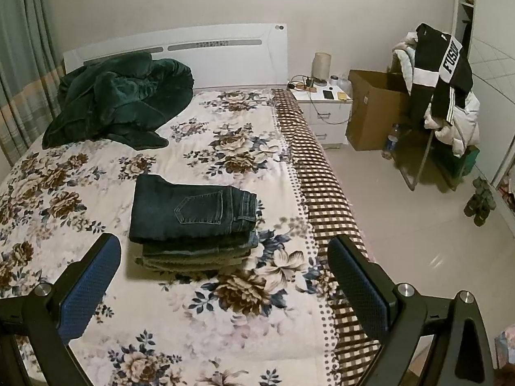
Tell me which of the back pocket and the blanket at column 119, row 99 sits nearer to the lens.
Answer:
back pocket
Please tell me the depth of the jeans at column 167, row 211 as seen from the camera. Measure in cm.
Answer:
61.6
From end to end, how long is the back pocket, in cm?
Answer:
11.9
